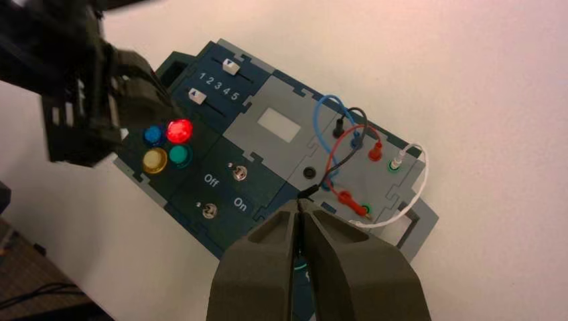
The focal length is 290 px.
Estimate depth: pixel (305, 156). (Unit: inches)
12.4 inches
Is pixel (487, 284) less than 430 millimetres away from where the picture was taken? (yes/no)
Yes
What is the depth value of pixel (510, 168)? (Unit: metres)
0.342 metres
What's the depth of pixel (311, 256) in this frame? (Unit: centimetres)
11.5 centimetres
